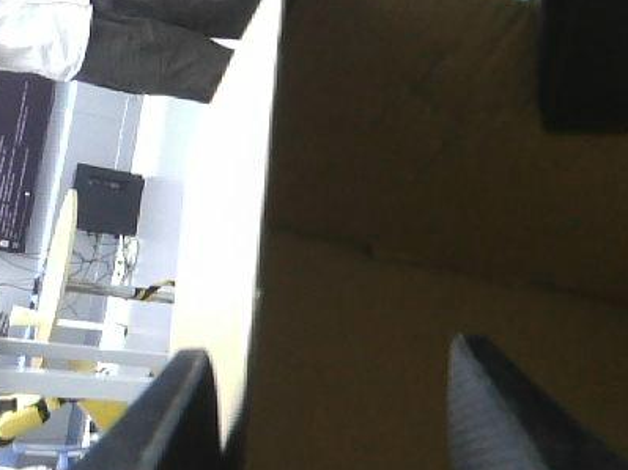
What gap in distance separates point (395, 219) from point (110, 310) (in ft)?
13.163

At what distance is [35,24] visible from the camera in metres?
1.751

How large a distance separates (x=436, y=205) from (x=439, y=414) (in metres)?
0.061

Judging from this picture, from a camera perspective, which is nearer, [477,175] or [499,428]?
[499,428]

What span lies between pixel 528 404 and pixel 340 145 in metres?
0.093

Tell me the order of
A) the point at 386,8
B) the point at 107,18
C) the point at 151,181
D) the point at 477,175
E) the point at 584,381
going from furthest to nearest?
the point at 151,181 > the point at 107,18 > the point at 584,381 > the point at 477,175 > the point at 386,8

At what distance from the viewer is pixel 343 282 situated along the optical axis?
0.220 m

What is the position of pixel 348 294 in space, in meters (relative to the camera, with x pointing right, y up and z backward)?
(0.010, -0.017, -0.220)

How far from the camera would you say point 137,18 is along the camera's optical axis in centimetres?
186.5

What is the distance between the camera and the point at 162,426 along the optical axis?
3.67 inches

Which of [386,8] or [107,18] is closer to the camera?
[386,8]

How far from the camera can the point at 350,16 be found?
138 millimetres

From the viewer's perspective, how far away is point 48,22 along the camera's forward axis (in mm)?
1756

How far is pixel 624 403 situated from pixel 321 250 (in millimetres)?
107

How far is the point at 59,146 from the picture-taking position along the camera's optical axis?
4.403 m

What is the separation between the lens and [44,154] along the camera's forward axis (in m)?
4.362

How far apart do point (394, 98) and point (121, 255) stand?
449.0 centimetres

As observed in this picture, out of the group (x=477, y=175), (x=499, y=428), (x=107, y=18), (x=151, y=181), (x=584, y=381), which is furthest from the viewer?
(x=151, y=181)

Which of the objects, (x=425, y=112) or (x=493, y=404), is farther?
(x=425, y=112)

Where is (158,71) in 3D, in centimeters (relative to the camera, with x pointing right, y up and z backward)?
(-38.1, 40.2, -189.4)

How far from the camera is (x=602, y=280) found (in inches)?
9.44

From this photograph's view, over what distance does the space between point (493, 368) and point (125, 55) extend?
6.101ft

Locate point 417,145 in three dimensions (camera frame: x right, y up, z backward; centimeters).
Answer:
(2.4, 2.0, -17.5)
